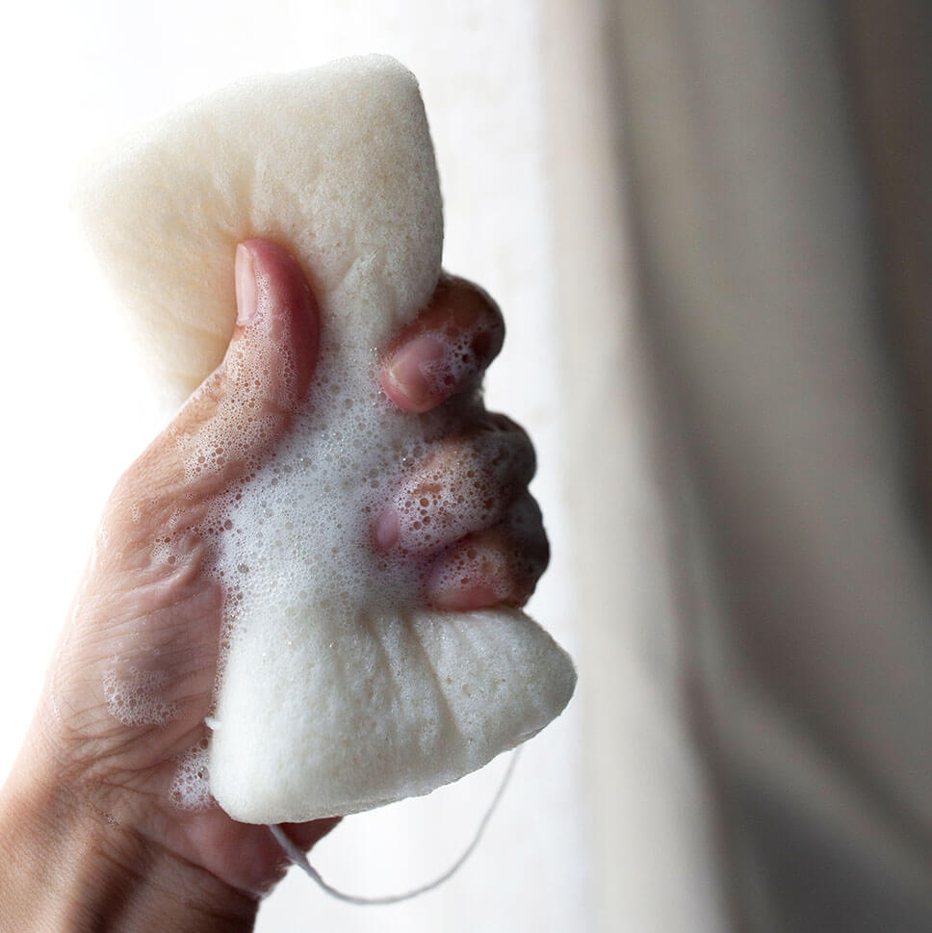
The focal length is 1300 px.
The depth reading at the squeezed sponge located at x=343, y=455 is 0.272 m.
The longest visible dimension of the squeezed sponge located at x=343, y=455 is 0.146 m.
